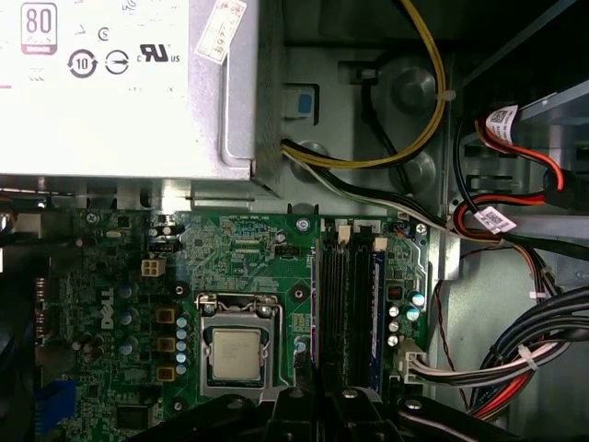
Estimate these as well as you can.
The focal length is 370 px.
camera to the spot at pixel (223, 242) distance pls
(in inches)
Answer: It's roughly 9.0 in from the lens.
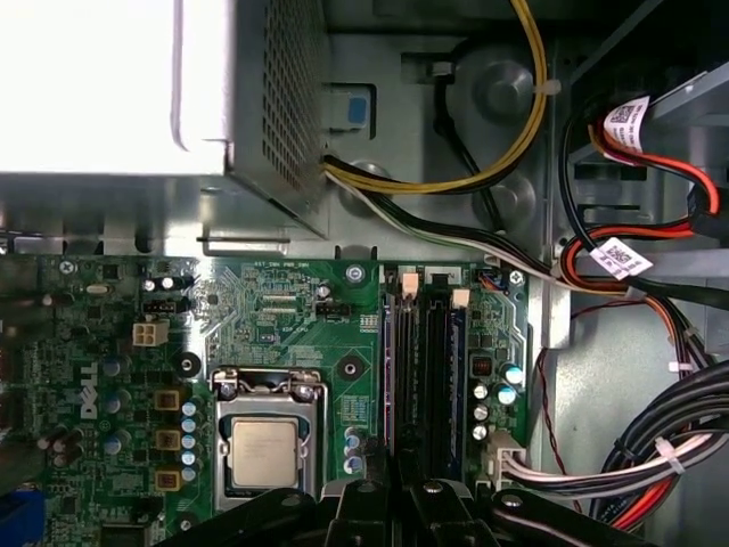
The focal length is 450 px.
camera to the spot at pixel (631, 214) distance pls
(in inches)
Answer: It's roughly 8.2 in from the lens.
